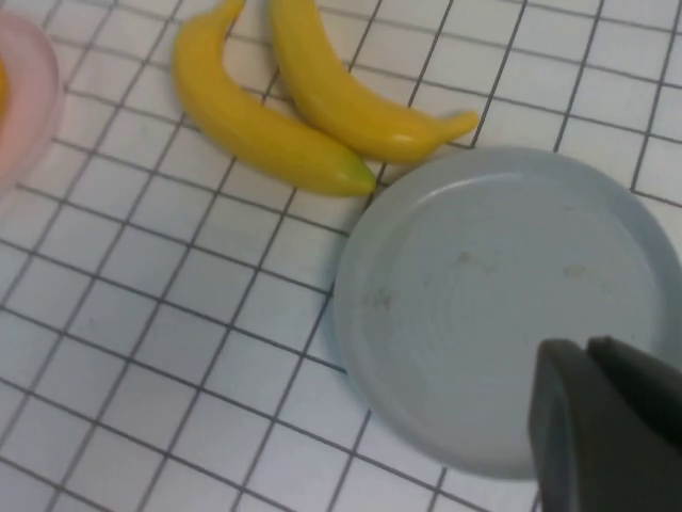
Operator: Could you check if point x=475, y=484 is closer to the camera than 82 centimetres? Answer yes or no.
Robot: yes
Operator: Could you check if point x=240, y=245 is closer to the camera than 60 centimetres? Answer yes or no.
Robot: yes
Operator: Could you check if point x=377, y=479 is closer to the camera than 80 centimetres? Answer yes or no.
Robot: yes
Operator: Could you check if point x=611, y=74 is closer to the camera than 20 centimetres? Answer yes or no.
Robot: no
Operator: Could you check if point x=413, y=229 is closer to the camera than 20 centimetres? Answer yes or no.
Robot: no
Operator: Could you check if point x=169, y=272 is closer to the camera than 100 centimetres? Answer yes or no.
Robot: yes
